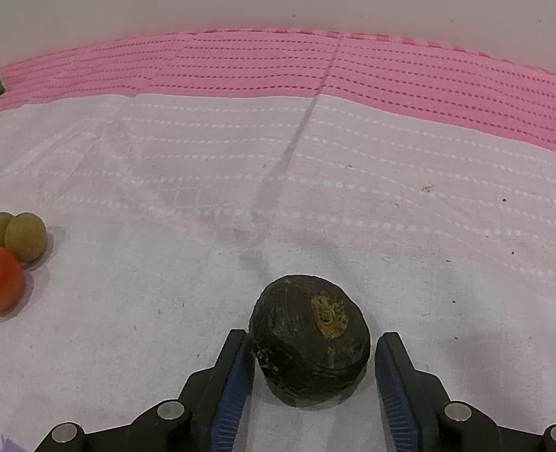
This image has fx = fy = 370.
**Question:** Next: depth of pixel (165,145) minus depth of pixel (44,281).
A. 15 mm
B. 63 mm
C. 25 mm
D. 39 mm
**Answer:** B

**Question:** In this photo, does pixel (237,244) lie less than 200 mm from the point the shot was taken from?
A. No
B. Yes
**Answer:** B

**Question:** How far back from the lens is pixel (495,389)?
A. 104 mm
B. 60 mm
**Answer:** A

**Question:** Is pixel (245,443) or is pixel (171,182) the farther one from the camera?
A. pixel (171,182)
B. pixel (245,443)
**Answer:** A

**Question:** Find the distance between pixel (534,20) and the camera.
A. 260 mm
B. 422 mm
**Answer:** A

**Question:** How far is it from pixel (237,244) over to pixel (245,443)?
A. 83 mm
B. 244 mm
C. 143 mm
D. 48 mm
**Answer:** A

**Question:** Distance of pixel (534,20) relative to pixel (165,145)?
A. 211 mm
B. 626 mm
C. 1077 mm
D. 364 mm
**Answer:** D

